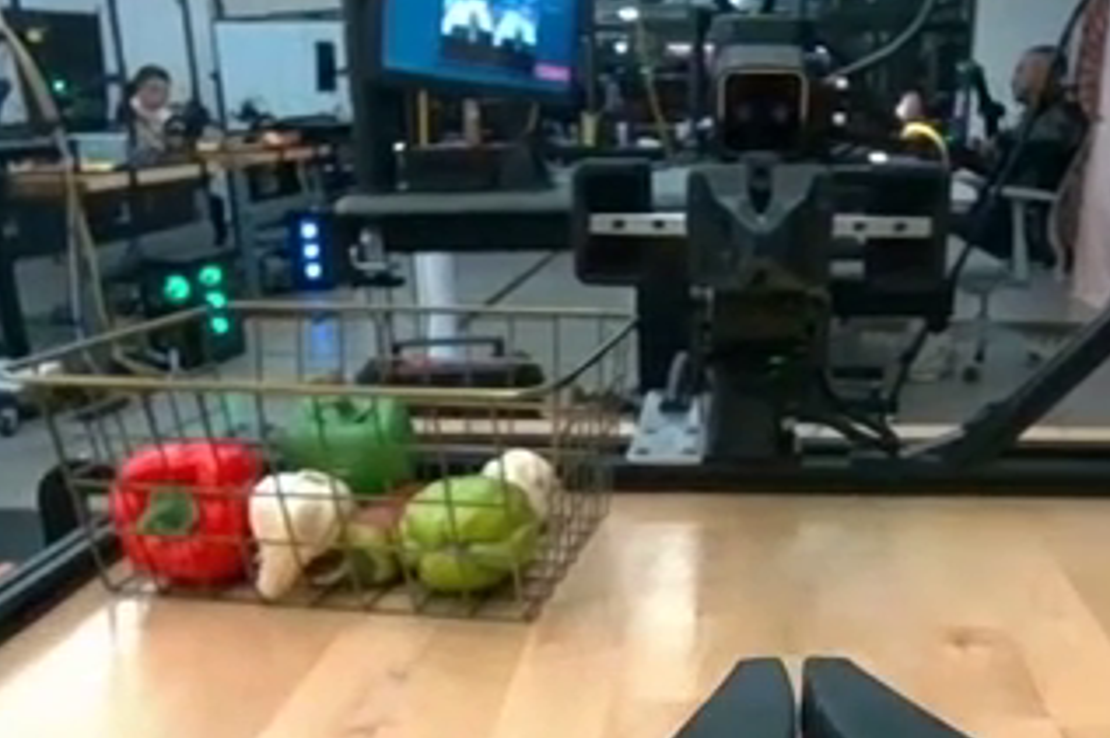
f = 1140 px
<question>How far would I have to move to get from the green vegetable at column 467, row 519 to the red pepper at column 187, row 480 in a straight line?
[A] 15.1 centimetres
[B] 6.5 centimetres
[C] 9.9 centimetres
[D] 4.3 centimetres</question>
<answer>[A] 15.1 centimetres</answer>
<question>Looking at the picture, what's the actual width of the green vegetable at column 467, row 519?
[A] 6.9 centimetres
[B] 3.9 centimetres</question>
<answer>[A] 6.9 centimetres</answer>
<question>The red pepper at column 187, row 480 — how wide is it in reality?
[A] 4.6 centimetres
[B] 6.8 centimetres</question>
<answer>[B] 6.8 centimetres</answer>
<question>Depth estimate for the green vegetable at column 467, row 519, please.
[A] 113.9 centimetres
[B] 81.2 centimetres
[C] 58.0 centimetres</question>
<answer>[C] 58.0 centimetres</answer>
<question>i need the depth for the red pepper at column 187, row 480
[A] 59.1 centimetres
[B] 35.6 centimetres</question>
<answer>[A] 59.1 centimetres</answer>
